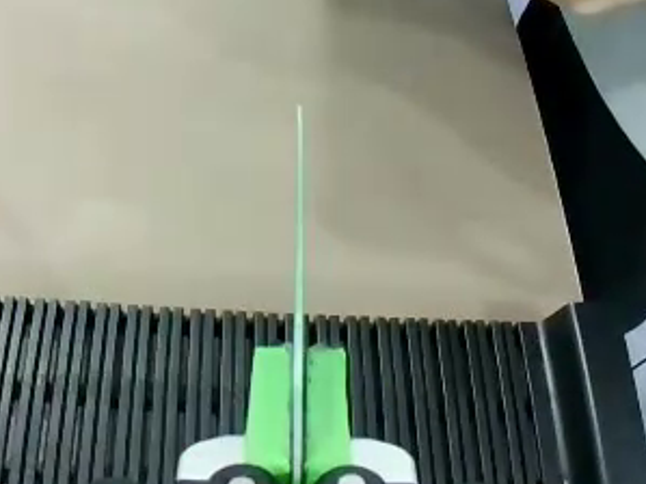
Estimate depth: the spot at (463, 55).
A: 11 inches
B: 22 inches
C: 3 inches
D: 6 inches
B
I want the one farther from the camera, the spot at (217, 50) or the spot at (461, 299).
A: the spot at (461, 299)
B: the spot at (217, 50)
B
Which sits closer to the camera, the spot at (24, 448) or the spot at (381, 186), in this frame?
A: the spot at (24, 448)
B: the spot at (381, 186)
A
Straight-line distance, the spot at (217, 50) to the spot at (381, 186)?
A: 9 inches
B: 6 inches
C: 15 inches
B
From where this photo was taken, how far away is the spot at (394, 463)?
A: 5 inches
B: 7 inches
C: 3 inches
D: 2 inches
A
